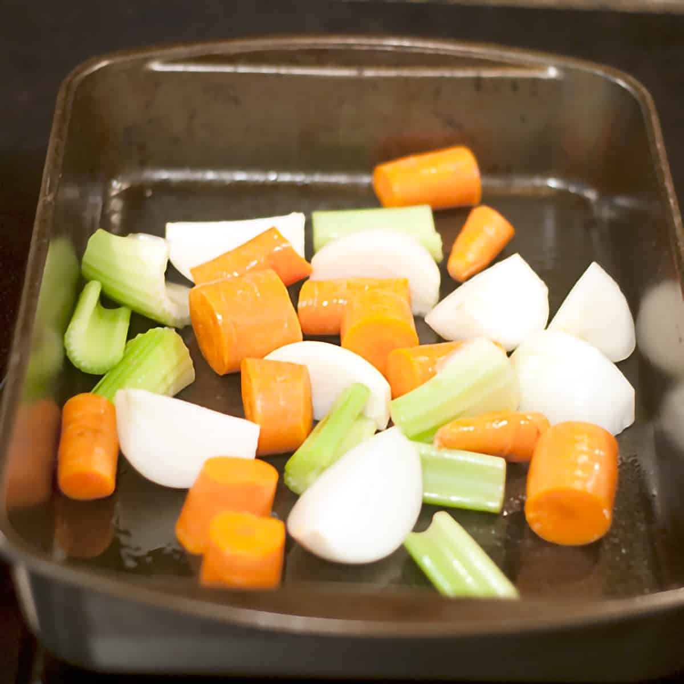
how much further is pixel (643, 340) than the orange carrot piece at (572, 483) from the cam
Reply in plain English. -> Depth difference is 3.6 inches.
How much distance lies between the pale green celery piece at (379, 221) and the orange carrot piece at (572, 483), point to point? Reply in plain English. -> Close to 7.7 inches.
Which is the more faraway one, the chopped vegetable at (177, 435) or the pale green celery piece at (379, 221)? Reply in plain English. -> The farther one is the pale green celery piece.
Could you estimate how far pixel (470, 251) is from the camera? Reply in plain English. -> About 27.3 inches from the camera.
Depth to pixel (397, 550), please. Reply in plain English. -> 22.4 inches.
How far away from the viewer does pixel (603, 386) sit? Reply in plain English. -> Approximately 24.3 inches.
